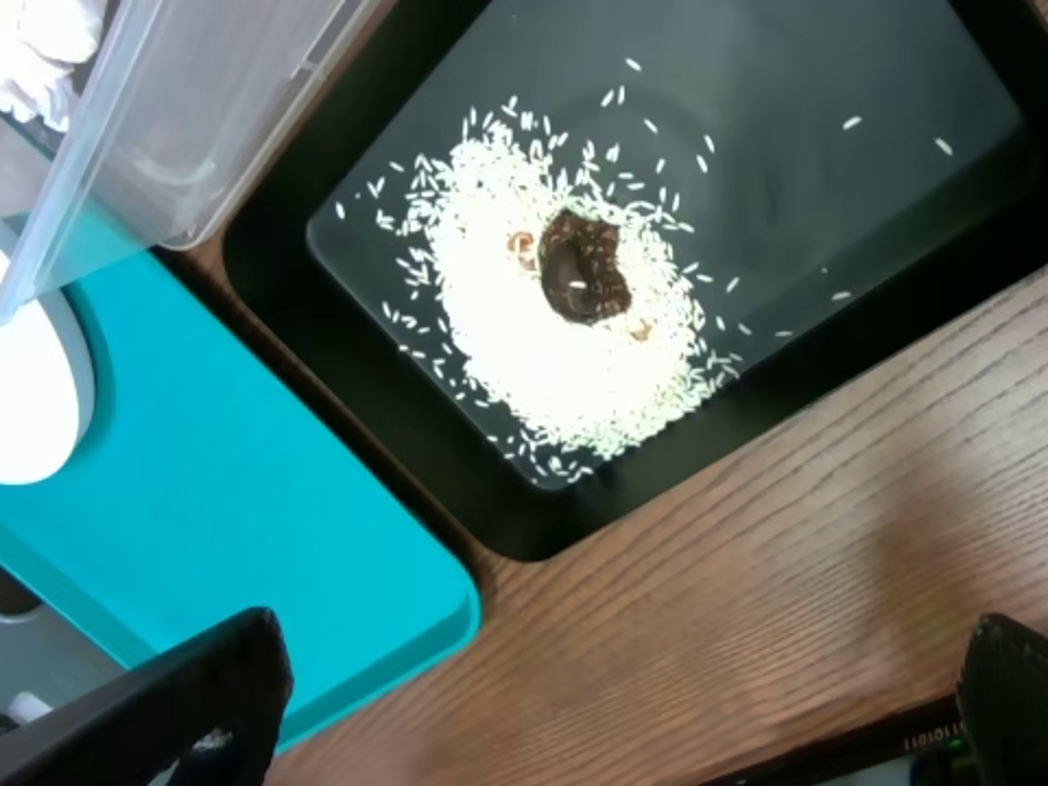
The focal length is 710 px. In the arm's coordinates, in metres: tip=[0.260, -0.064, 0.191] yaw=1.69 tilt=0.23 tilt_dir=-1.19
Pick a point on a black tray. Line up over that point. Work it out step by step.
Black tray: at (915, 228)
Where the gripper would land: (741, 243)
Error right in the image: about 0.059 m
Error up in the image: about 0.009 m
Image right, in the arm's axes = (cos(yaw), sin(yaw)) = (cos(1.69), sin(1.69)) = (-0.119, 0.993)
Image up, in the arm's axes = (-sin(yaw), cos(yaw)) = (-0.993, -0.119)
Move = error right * image right + error up * image up = 0.059 * (-0.119, 0.993) + 0.009 * (-0.993, -0.119) = (-0.016, 0.058) m
Target = tip + move = (0.260, -0.064) + (-0.016, 0.058) = (0.244, -0.006) m
Length of the move = sqrt((-0.016)^2 + 0.058^2) = 0.060 m
Lined up before the move (within 0.02 m)? 0.060 >= 0.02, so no
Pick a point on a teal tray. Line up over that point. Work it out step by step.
Teal tray: at (212, 514)
Where the gripper would land: (741, 243)
Error right in the image: about -0.292 m
Error up in the image: about -0.181 m
Image right, in the arm's axes = (cos(yaw), sin(yaw)) = (cos(1.69), sin(1.69)) = (-0.119, 0.993)
Image up, in the arm's axes = (-sin(yaw), cos(yaw)) = (-0.993, -0.119)
Move = error right * image right + error up * image up = -0.292 * (-0.119, 0.993) + (-0.181) * (-0.993, -0.119) = (0.214, -0.268) m
Target = tip + move = (0.260, -0.064) + (0.214, -0.268) = (0.474, -0.332) m
Length of the move = sqrt(0.214^2 + (-0.268)^2) = 0.343 m
Lined up before the move (within 0.02 m)? 0.343 >= 0.02, so no
